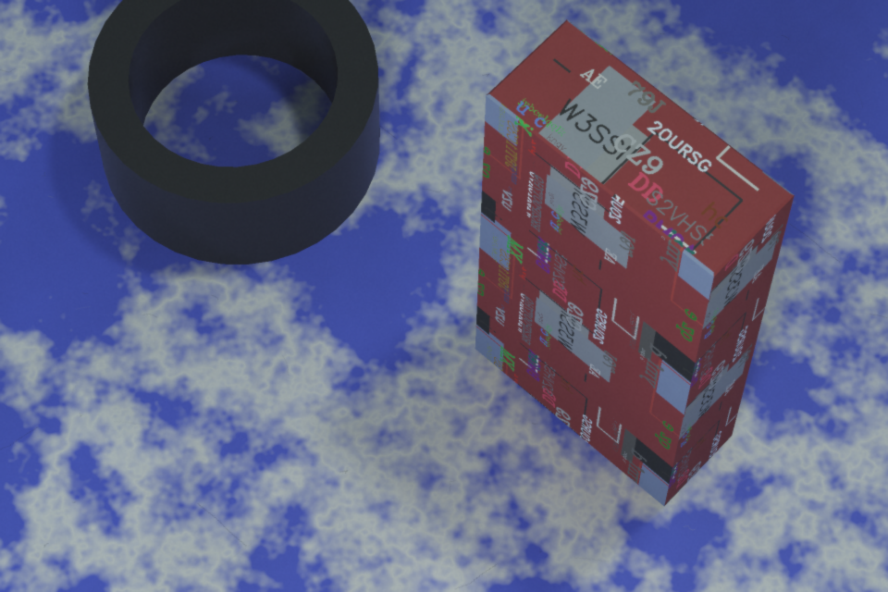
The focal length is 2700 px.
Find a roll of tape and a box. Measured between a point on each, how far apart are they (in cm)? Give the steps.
Roll of tape: at (246, 196), depth ≈ 95.7 cm
Box: at (622, 259), depth ≈ 83.3 cm
Offset across the image ≈ 12.7 cm
Depth offset = 95.7 - 83.3 = 12.4 cm
Total distance = √(offset across the image² + depth offset²) = √(12.7² + 12.4²) = 17.7 cm
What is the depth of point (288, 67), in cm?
103.7
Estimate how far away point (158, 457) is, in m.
0.96
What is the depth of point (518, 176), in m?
0.85
